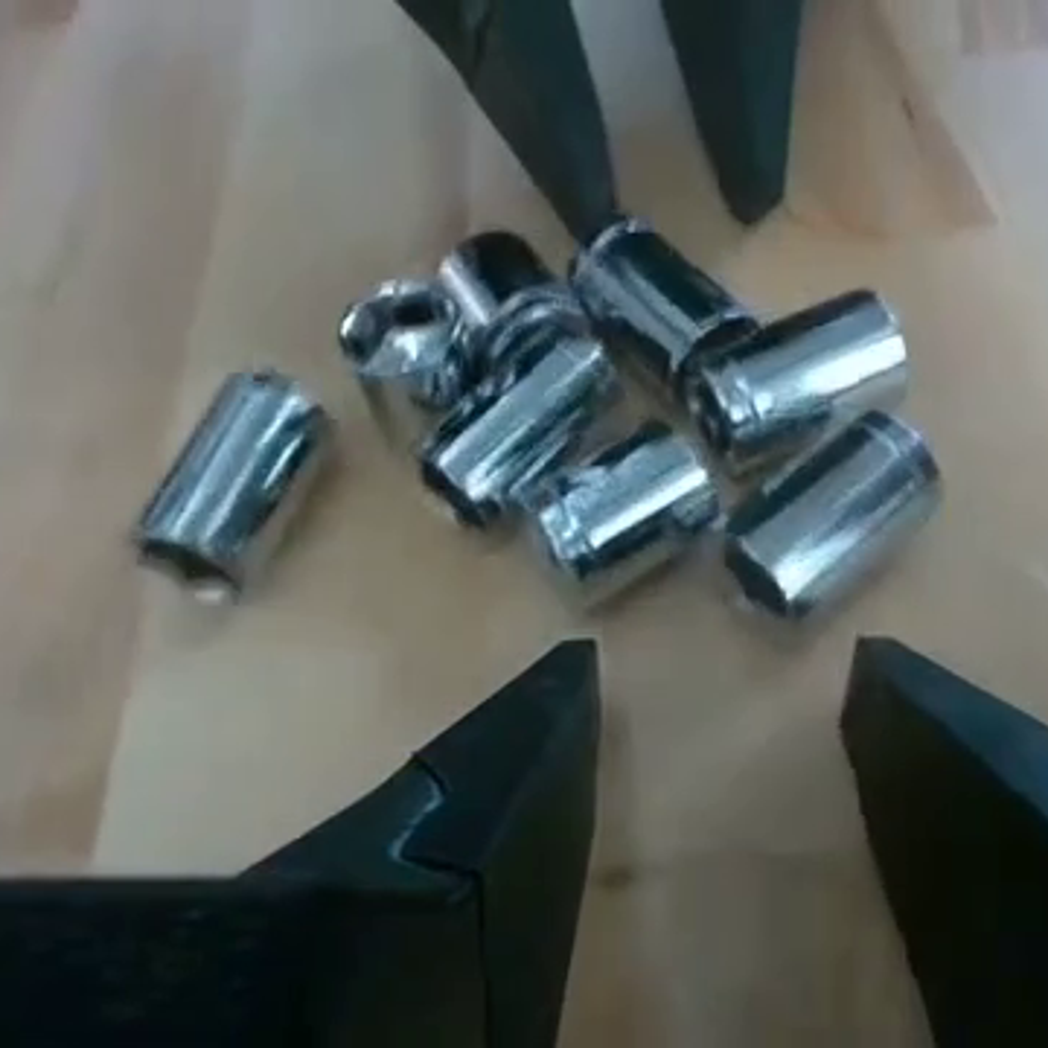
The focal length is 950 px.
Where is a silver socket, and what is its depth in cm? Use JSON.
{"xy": [228, 496], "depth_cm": 11.3}
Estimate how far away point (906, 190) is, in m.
0.153
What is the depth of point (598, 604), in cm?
11.4
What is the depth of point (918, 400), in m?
0.129
